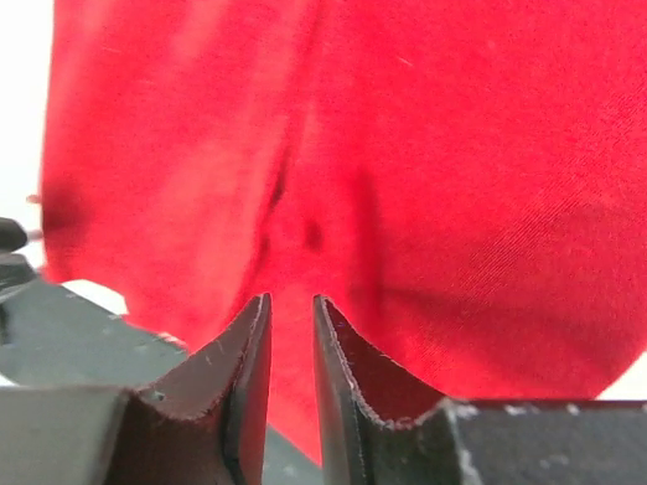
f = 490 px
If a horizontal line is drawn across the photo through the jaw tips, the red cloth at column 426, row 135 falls above it.
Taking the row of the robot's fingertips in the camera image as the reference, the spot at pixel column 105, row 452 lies below it.
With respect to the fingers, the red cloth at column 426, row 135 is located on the right.
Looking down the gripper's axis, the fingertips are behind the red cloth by 0.033 m.
